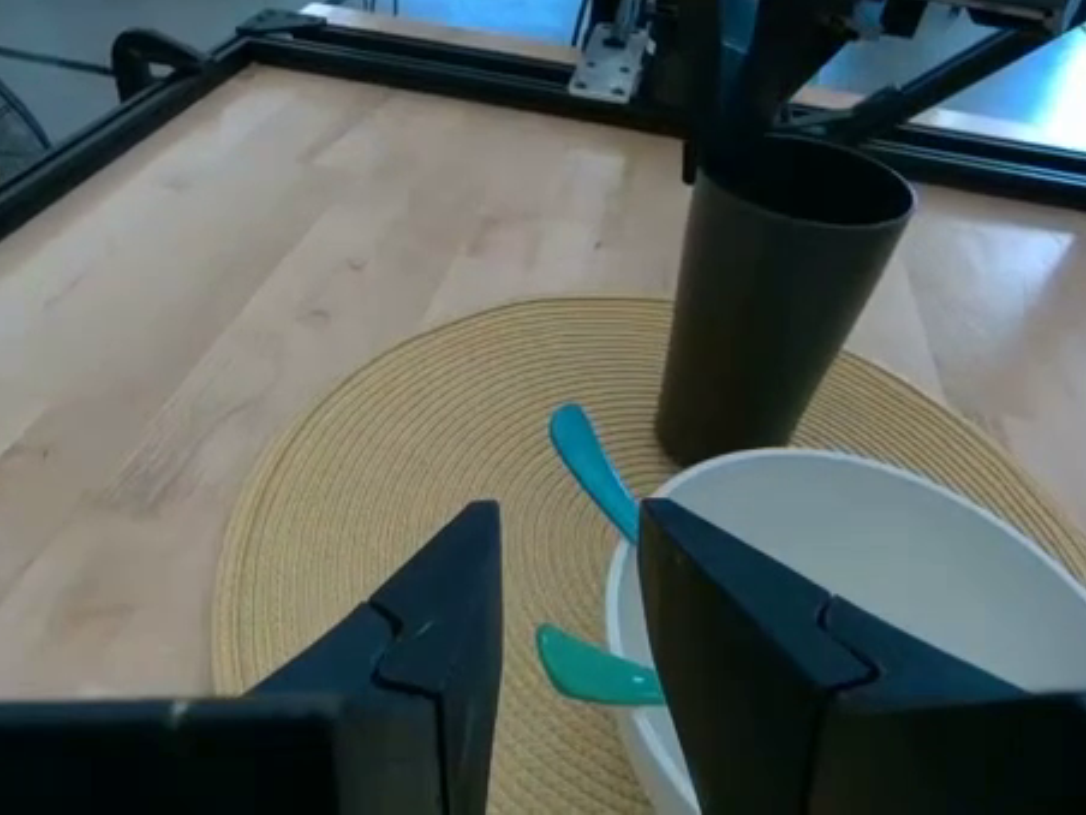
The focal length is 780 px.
If the arm must stay on the far side of the teal utensil seen at [594, 679] from the cup seen at [818, 258], which side of the teal utensil seen at [594, 679] should it be on, left or right? -> left
Suppose the frame gets spun around a half turn. Would the teal utensil seen at [594, 679] then be to the right or left of the cup seen at [818, 258]? -> right
